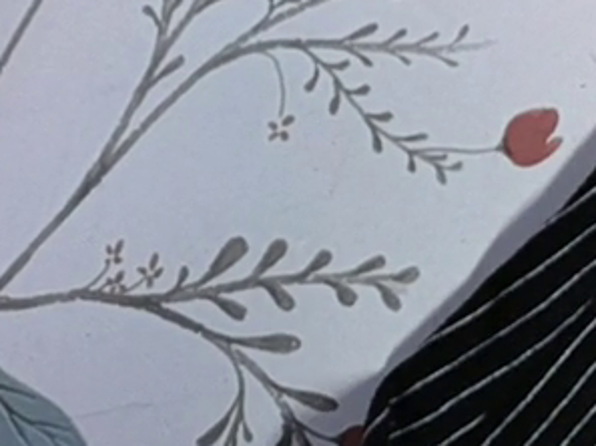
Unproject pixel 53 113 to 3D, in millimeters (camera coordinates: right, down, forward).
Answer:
(-42, -18, 112)

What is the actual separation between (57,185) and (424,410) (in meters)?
0.07

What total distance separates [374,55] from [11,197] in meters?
0.07

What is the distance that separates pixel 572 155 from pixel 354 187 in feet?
0.12

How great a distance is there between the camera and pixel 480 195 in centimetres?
10.7

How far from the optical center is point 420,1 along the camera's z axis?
0.367 ft

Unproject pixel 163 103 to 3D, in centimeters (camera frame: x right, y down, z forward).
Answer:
(-2.2, -2.0, 11.1)

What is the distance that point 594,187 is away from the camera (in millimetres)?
104

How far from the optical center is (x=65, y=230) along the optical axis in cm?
10.9

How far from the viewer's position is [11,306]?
10.7 cm

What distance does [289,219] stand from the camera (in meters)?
0.11

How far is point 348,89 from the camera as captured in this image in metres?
0.11

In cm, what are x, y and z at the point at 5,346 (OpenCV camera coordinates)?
(-4.9, 2.1, 10.6)

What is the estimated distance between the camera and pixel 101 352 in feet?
0.35

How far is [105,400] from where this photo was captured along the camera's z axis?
0.10 metres

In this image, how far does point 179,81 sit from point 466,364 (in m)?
0.07

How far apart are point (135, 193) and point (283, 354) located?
0.04 meters
